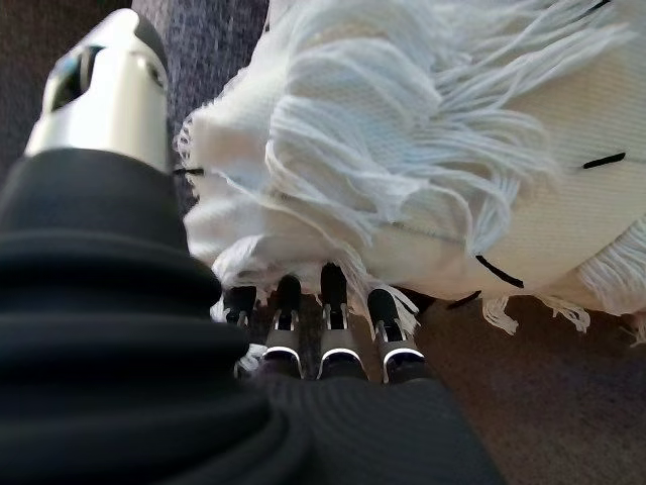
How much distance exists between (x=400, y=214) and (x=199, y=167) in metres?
0.083

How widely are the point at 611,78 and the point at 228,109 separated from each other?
0.125m

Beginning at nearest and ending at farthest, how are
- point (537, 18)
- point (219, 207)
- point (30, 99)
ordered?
point (537, 18) < point (219, 207) < point (30, 99)

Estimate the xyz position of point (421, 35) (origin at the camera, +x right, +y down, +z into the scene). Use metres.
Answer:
(0.036, -0.057, 0.095)

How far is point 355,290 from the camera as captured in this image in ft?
0.437

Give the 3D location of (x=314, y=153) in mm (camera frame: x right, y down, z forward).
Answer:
(5, -24, 100)

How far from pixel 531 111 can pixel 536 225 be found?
0.146 feet

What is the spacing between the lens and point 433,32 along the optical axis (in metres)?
0.094

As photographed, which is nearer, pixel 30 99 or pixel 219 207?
pixel 219 207

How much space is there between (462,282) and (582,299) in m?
0.082

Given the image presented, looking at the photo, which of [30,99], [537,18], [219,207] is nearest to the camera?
[537,18]

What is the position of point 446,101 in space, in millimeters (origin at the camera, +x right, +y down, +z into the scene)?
(46, -39, 99)

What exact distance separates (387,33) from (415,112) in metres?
0.024

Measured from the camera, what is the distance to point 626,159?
0.368ft

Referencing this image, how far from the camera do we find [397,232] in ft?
0.378

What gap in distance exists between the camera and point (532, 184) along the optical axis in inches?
4.32

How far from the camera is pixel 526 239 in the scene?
0.410 ft

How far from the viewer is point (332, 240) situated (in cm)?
11.9

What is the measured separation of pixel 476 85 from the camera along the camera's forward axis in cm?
9.8

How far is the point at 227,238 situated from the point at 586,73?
0.439 ft

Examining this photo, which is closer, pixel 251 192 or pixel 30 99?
pixel 251 192

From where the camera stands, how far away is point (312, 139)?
0.326ft

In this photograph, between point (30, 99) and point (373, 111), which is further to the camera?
point (30, 99)
